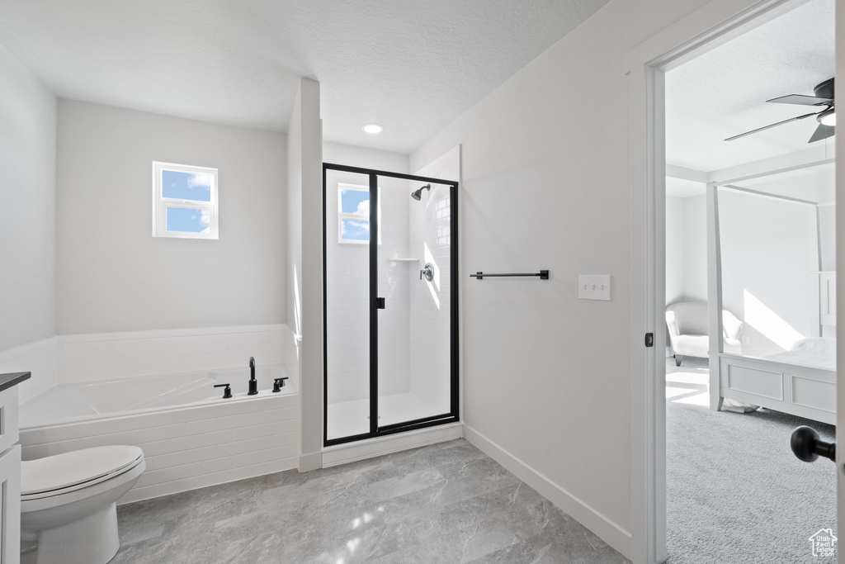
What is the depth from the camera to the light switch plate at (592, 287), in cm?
185.9
